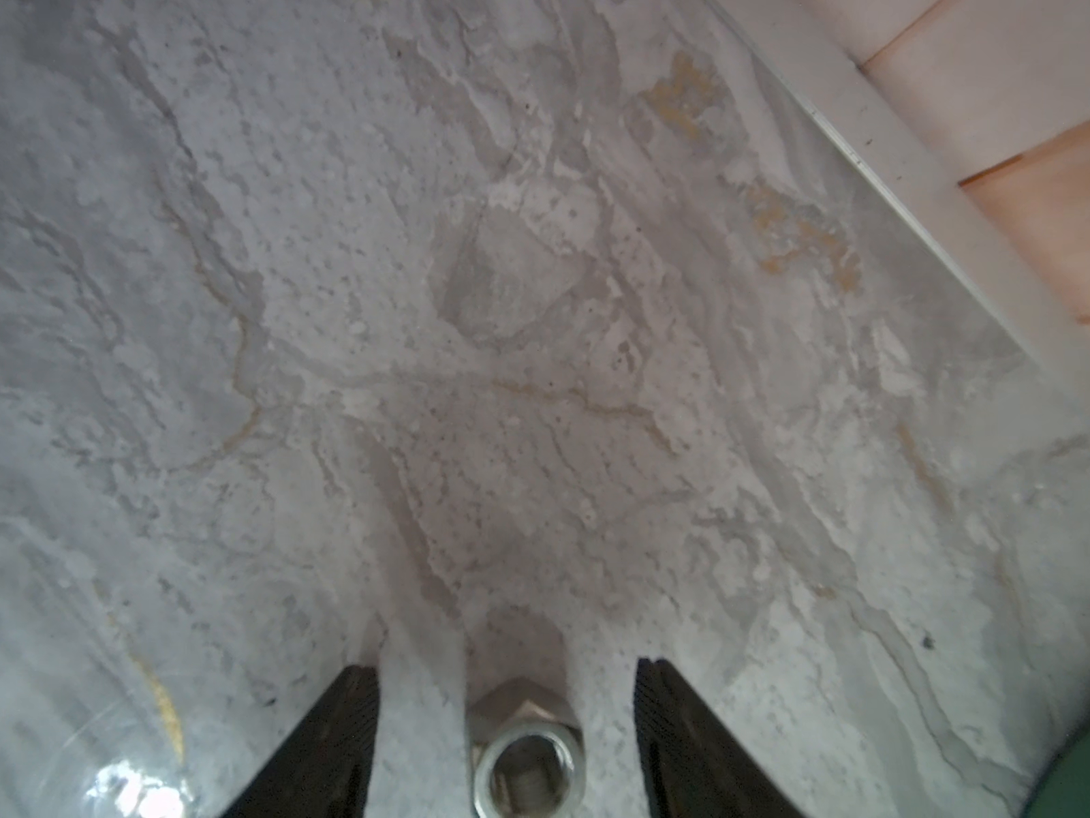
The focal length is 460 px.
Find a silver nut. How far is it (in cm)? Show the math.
Location: (525, 734)
Edge pixels: (470, 753), (582, 744)
Apparent size = √((582 − 470)² + (753 − 744)²) = 112 px
Physical size ≈ 2.3 cm
Depth = focal length × physical size ÷ apparent size = 460 × 2.3 ÷ 112 = 9.4 cm
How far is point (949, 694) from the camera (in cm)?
12.5
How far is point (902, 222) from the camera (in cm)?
12.6
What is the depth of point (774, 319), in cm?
11.8
